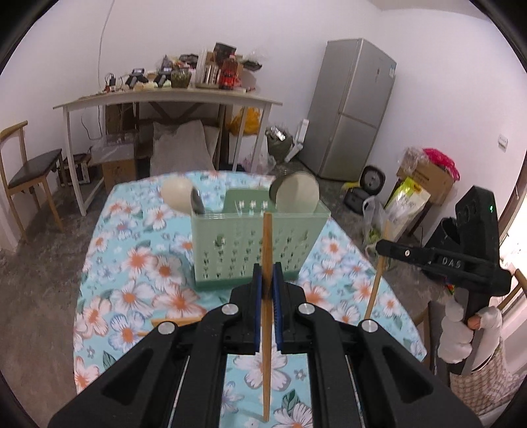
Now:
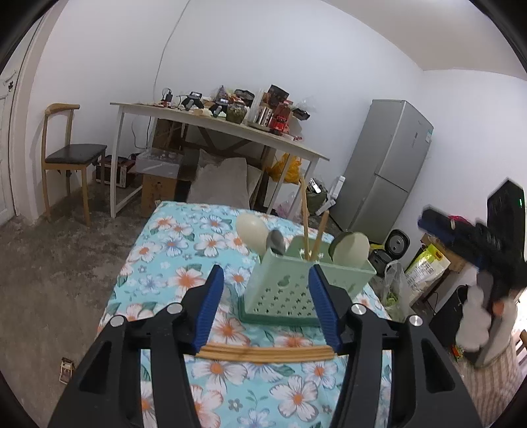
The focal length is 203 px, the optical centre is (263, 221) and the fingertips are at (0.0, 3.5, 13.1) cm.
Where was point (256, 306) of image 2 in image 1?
[203, 272]
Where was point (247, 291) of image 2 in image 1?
[194, 257]
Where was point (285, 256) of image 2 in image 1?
[212, 215]
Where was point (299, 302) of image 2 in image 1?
[248, 260]
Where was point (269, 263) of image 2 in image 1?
[195, 225]
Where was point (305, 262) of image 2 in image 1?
[239, 217]
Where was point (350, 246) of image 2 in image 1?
[295, 191]
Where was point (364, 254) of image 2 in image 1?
[313, 197]
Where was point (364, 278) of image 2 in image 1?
[319, 223]
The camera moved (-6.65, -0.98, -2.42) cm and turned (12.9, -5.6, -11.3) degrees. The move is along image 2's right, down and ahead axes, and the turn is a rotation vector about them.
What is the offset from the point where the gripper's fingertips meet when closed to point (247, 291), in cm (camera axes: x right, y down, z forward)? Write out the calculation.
In image 1: (194, 257)
Lens distortion: too large to triangulate
Depth by eye ~ 30.6 cm
Right of the camera ~ -2.5 cm
Down from the camera ~ 10.9 cm
Offset = (right, down, depth) - fingertips = (-2.5, 10.9, 30.6) - (0.0, 3.5, 13.1) = (-2.5, 7.4, 17.5) cm
Between the fingers? no
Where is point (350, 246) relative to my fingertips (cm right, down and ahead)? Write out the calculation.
In image 1: (295, 191)
Lens distortion: too large to triangulate
Depth by eye ~ 30.2 cm
Right of the camera ~ 13.9 cm
Down from the camera ~ 4.0 cm
Offset = (right, down, depth) - fingertips = (13.9, 4.0, 30.2) - (0.0, 3.5, 13.1) = (13.9, 0.5, 17.1) cm
Between the fingers? no
